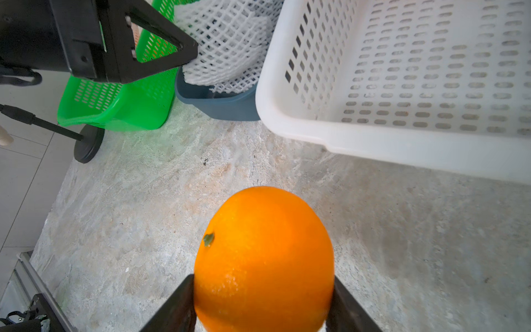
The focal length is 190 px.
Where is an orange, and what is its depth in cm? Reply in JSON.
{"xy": [264, 267], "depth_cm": 7.3}
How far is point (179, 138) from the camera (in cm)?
34.9
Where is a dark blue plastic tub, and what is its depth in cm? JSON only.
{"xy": [224, 106], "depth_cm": 23.0}
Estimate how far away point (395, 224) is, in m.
0.170
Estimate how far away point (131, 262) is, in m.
0.321
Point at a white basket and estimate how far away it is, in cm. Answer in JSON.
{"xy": [397, 81], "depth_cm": 19.3}
